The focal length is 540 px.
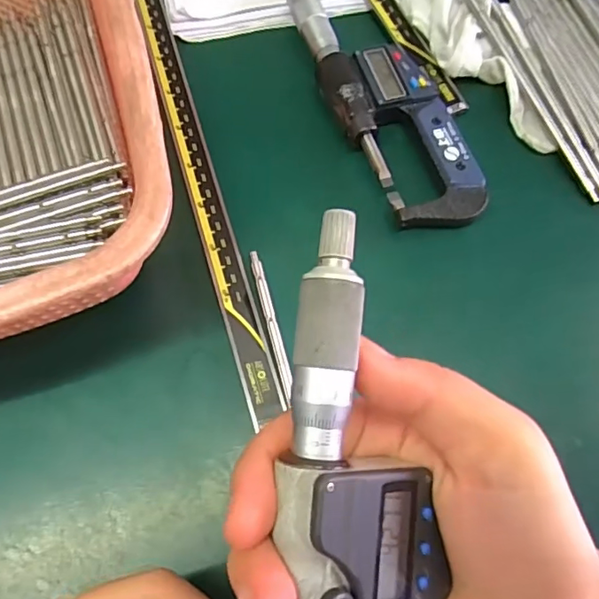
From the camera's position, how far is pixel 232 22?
330mm

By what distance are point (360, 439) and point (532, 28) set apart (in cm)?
27.5

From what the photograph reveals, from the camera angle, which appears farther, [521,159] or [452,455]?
[521,159]

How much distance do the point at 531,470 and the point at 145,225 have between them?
14.8cm

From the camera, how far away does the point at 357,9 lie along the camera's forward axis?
335mm

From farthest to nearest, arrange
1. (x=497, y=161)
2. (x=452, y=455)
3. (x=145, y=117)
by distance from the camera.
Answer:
(x=497, y=161)
(x=145, y=117)
(x=452, y=455)

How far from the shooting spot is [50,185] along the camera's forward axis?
25.8 cm

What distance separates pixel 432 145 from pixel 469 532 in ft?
0.667

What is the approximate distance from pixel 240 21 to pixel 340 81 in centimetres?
8.4

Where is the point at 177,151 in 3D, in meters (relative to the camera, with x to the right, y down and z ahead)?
(-0.065, -0.079, 0.289)

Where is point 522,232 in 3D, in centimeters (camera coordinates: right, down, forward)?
(11.7, -3.5, 29.1)

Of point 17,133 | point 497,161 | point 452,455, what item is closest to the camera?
point 452,455

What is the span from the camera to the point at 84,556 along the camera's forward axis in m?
0.222

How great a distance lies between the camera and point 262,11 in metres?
0.332

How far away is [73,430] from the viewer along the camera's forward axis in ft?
0.793

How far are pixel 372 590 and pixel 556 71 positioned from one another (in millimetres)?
295

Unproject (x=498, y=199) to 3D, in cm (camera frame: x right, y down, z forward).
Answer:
(10.7, -5.4, 29.8)

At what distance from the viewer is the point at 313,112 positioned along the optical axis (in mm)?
314

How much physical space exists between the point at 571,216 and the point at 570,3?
0.139m

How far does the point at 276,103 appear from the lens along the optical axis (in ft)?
1.033

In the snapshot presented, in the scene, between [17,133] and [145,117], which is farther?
[17,133]

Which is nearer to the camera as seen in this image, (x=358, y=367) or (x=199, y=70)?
(x=358, y=367)

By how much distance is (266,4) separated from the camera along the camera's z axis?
0.335 metres
